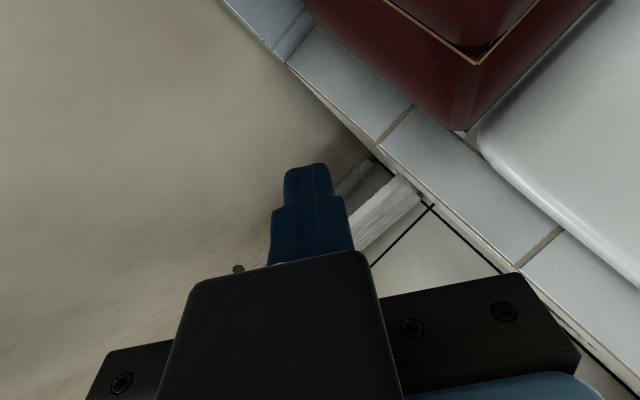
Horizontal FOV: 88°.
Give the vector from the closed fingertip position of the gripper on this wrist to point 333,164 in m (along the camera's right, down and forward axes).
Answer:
(0.031, -0.068, 0.525)

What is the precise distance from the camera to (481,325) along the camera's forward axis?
0.206ft

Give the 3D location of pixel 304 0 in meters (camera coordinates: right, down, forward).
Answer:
(-0.012, -0.158, 0.264)

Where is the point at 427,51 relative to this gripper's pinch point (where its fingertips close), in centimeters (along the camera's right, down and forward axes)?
(5.6, -6.7, 0.4)

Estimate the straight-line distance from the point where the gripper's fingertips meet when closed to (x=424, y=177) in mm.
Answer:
162

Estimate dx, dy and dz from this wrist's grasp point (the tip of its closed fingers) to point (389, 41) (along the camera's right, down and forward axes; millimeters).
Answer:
(44, -86, 33)

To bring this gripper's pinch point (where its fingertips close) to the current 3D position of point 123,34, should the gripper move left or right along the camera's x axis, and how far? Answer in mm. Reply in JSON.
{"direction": "left", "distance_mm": 128}

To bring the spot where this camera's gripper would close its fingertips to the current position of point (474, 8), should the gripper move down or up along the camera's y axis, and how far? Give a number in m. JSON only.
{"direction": "up", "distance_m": 0.059}

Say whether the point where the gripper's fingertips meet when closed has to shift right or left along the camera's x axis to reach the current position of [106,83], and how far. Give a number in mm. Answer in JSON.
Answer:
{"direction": "left", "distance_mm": 150}

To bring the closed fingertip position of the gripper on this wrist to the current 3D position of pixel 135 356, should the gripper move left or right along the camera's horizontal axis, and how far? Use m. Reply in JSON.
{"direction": "left", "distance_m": 0.037}

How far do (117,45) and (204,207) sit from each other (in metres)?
0.256

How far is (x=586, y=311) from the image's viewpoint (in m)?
0.244

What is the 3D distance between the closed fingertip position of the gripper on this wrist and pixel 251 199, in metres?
0.393

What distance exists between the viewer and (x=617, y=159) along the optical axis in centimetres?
22.6

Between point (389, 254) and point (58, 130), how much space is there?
0.722m

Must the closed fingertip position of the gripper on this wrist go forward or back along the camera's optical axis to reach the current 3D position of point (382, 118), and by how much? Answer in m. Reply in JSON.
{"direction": "forward", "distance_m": 0.146}

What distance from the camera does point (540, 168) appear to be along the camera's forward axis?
9.51 inches

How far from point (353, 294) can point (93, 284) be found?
0.460 m

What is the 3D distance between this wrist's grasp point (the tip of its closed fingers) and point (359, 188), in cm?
72.4

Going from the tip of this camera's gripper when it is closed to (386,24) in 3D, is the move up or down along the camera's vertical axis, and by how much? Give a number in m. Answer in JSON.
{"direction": "up", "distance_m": 0.087}
